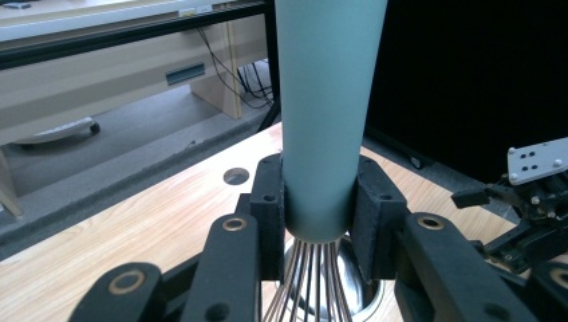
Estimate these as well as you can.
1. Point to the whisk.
(x=328, y=121)
